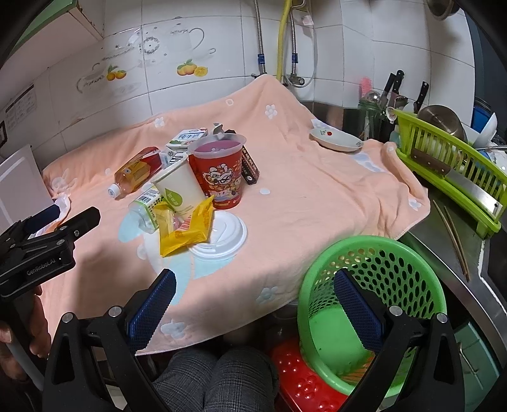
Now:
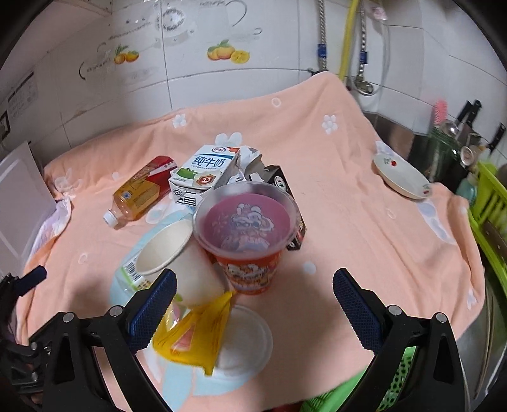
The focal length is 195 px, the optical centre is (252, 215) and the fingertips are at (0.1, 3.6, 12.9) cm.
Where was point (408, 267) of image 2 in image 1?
[343, 183]
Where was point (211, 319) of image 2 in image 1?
[202, 210]
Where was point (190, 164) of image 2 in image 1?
[176, 139]
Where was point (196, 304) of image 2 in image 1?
[191, 205]
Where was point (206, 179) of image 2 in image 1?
[189, 142]
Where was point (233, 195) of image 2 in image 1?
[208, 143]
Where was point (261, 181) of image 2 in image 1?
[223, 135]
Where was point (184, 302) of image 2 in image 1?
[182, 205]
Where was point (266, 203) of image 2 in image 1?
[229, 144]
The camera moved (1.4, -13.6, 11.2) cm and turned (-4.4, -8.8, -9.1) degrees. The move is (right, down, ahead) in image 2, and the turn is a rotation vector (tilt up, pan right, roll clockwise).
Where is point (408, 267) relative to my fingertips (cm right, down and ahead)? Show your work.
In image 1: (343, 183)
Lens distortion: too large to triangulate
Estimated depth ≈ 21.4 cm
Right of the camera ≈ 23.3 cm
Down from the camera ≈ 7.6 cm
Offset = (right, down, depth) − fingertips = (23.3, 7.6, 21.4) − (0.1, 3.6, 12.9) = (23.2, 4.0, 8.5) cm
Between the fingers? no
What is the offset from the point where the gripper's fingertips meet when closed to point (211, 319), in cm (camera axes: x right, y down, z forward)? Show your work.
In image 1: (202, 210)
Lens distortion: too large to triangulate
Estimated depth ≈ 16.7 cm
Right of the camera ≈ -3.9 cm
Down from the camera ≈ 10.1 cm
Offset = (right, down, depth) − fingertips = (-3.9, 10.1, 16.7) − (0.1, 3.6, 12.9) = (-4.0, 6.5, 3.8) cm
Between the fingers? no
